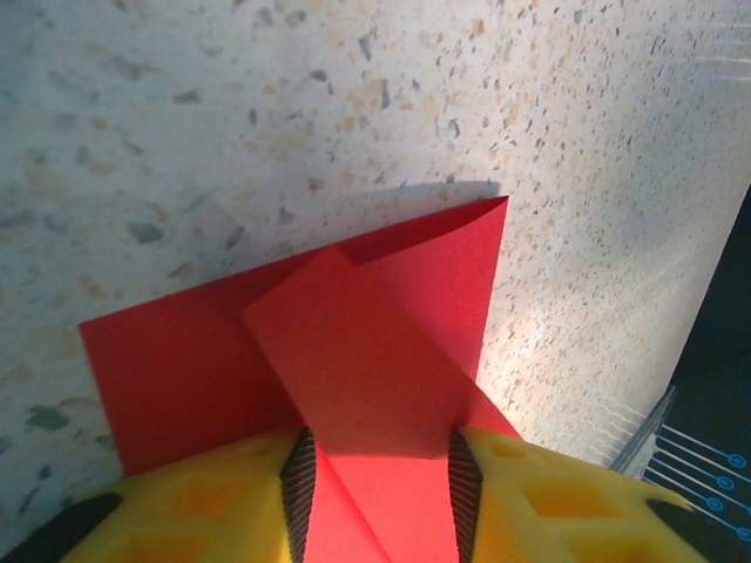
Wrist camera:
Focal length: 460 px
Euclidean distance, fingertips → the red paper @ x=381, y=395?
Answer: 1.2 centimeters, roughly.
